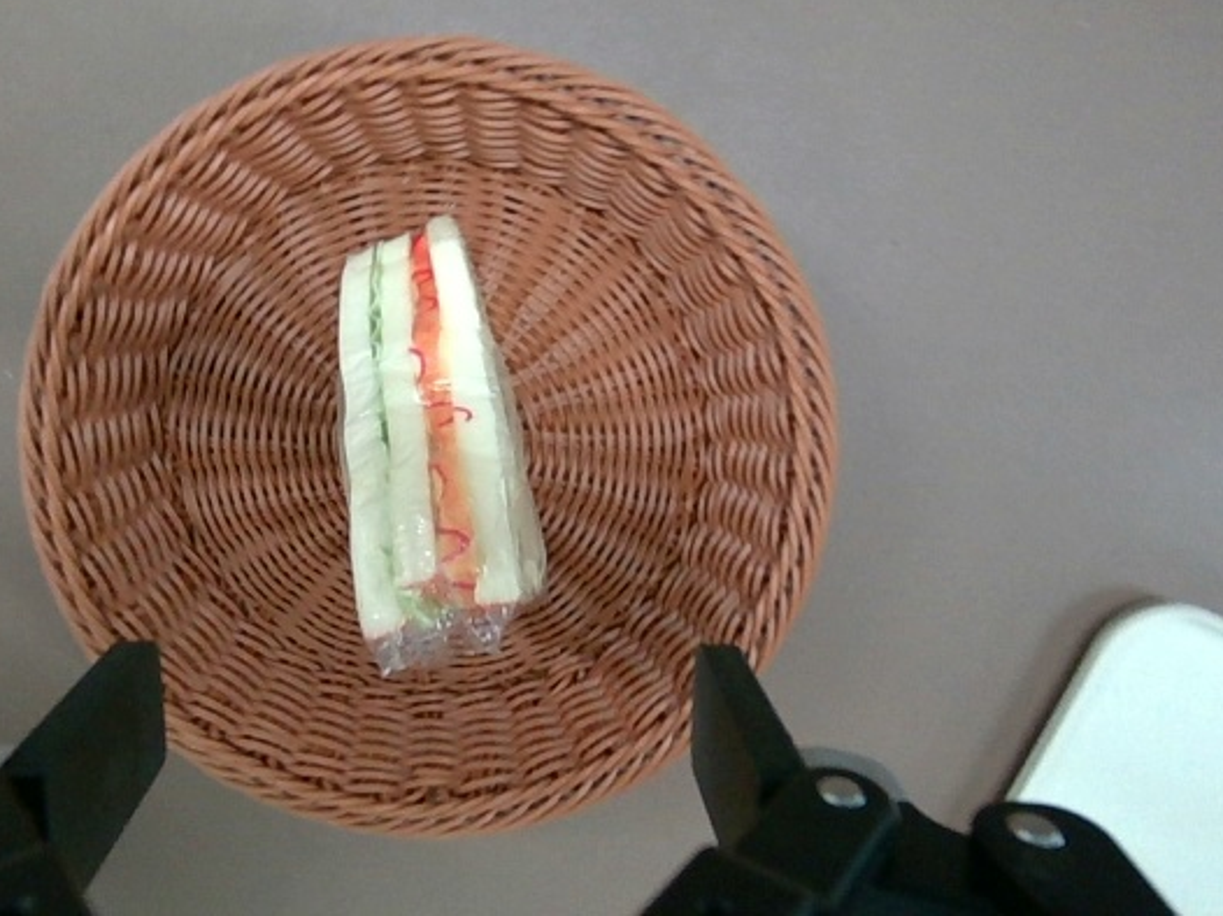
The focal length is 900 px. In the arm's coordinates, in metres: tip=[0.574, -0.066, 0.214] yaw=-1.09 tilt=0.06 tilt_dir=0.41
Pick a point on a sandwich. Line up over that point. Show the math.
Sandwich: at (431, 449)
Going straight down, the gripper lands at: (456, 515)
Error right in the image ≈ -0.008 m
Error up in the image ≈ 0.017 m
Image right, in the arm's axes = (cos(yaw), sin(yaw)) = (cos(-1.09), sin(-1.09)) = (0.462, -0.887)
Image up, in the arm's axes = (-sin(yaw), cos(yaw)) = (0.887, 0.462)
Move = error right × image right + error up × image up = -0.008 × (0.462, -0.887) + 0.017 × (0.887, 0.462) = (0.011, 0.015) m
Target = tip + move = (0.574, -0.066) + (0.011, 0.015) = (0.585, -0.051) m
Length of the move = √(0.011² + 0.015²) = 0.019 m
Lined up already (within 0.02 m)? 0.019 < 0.02, so yes
